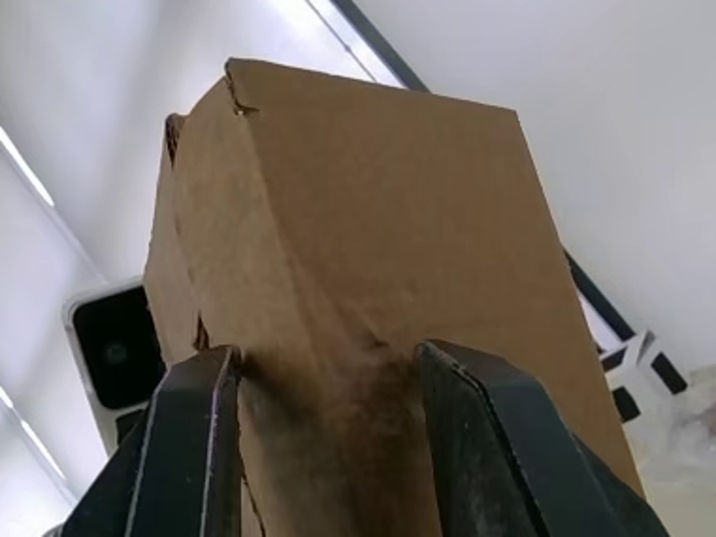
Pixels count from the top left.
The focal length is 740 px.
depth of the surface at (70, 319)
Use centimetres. 23.9 centimetres.
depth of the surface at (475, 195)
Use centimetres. 12.9 centimetres.
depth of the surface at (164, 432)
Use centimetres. 6.9 centimetres.
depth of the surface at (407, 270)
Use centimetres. 11.1 centimetres.
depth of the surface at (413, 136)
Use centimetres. 12.3 centimetres.
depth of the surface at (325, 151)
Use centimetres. 11.0 centimetres.
